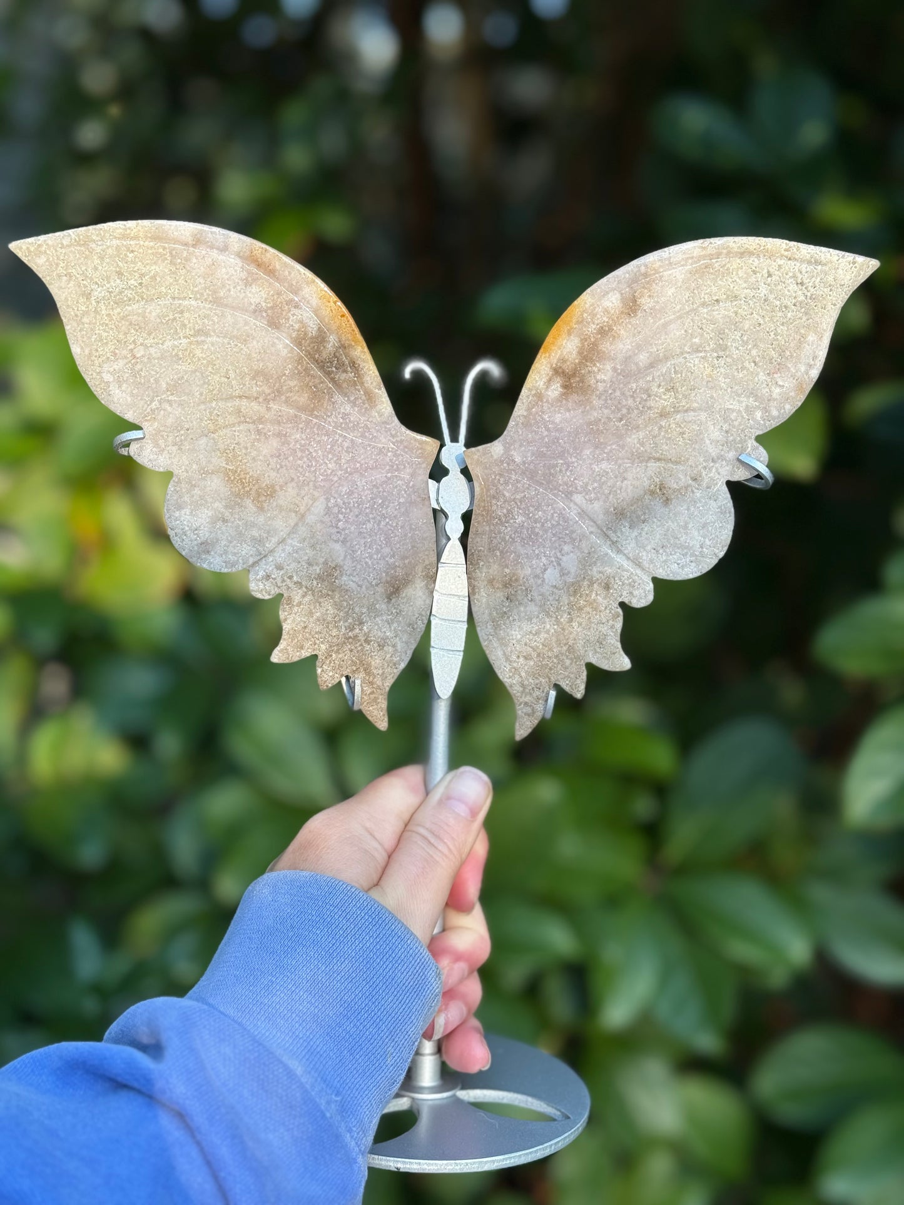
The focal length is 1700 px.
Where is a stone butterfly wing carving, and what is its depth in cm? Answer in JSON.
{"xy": [363, 475], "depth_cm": 52.9}
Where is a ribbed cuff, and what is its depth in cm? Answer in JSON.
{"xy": [326, 988], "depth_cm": 47.5}
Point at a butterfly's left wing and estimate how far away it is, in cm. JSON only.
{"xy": [259, 431], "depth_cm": 52.4}
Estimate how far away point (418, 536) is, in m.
0.534
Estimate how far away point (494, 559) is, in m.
0.535
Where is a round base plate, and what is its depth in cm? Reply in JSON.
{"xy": [481, 1128], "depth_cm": 51.5}
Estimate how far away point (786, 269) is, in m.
0.511
